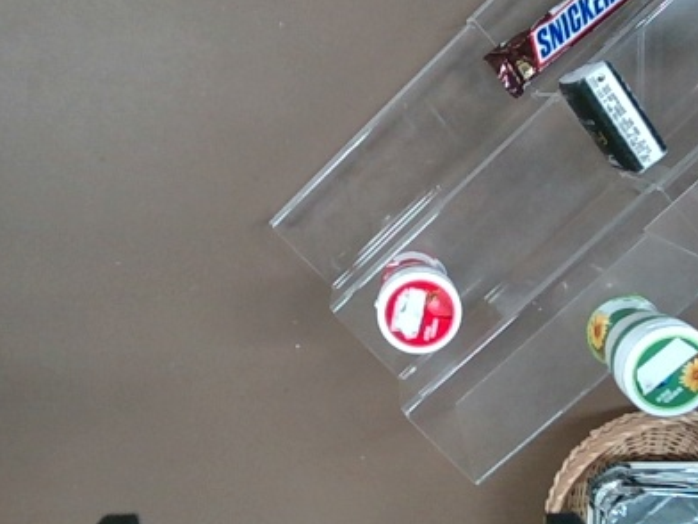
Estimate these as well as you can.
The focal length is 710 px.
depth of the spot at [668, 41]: 548 mm
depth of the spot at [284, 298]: 614 mm
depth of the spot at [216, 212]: 602 mm
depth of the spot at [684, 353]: 356 mm
